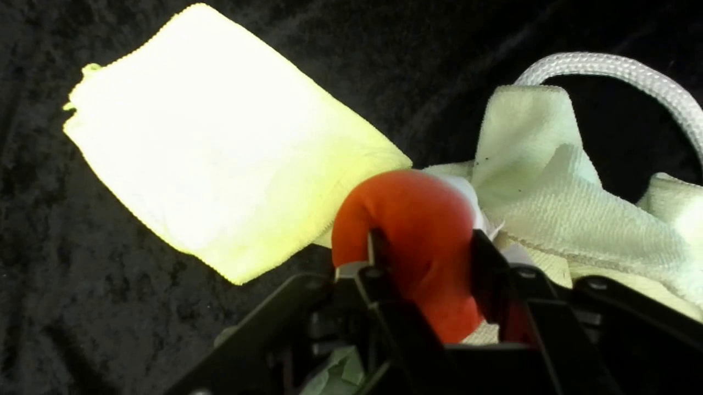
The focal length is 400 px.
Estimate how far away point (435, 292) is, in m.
0.148
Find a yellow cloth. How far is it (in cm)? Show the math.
Location: (230, 152)
Endpoints: (112, 63), (326, 227)
Apparent size = √((326 - 112)² + (227 - 63)²) = 270 px
Real size ≈ 16.4 cm
Depth = focal length · real size / apparent size = 400 · 16.4 / 270 = 24.3 cm
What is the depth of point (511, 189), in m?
0.222
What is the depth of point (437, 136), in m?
0.276
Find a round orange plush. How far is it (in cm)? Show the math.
Location: (403, 203)
Endpoints: (349, 195), (468, 278)
Apparent size = √((468 - 349)² + (278 - 195)²) = 145 px
Real size ≈ 5.9 cm
Depth = focal length · real size / apparent size = 400 · 5.9 / 145 = 16.3 cm
